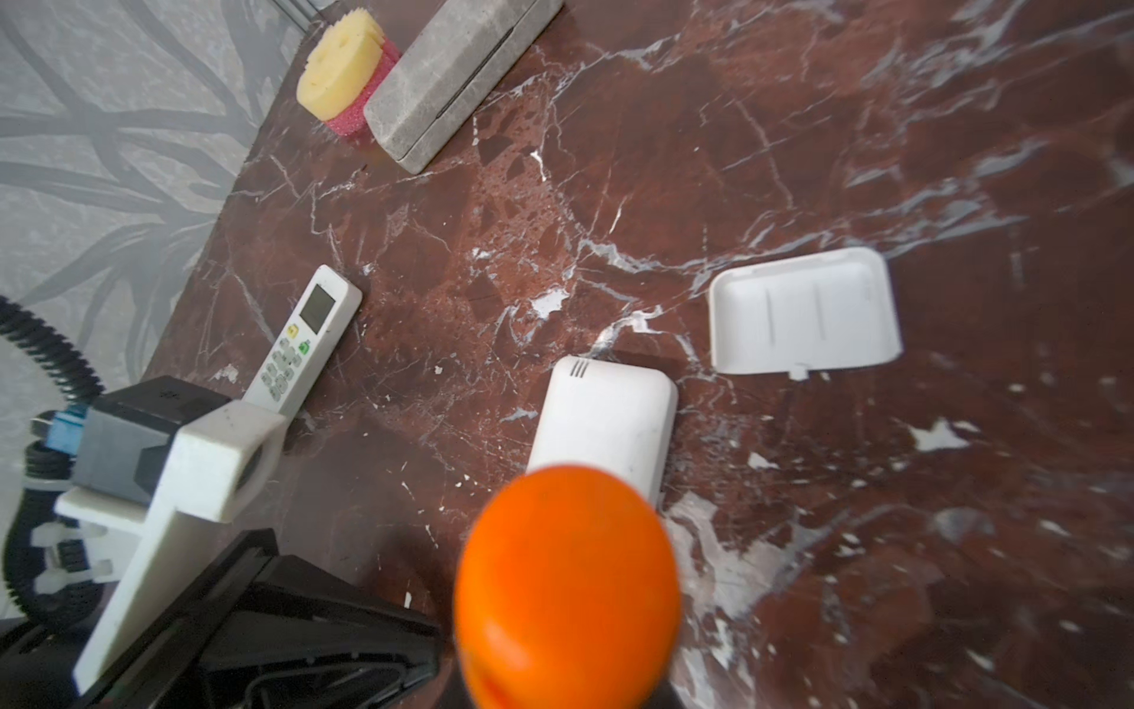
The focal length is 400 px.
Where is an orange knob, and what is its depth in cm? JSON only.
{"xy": [569, 594], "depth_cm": 6.0}
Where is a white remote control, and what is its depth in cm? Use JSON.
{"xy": [281, 385], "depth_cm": 28.6}
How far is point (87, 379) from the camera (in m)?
0.144
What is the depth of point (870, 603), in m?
0.119
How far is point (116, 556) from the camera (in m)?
0.142
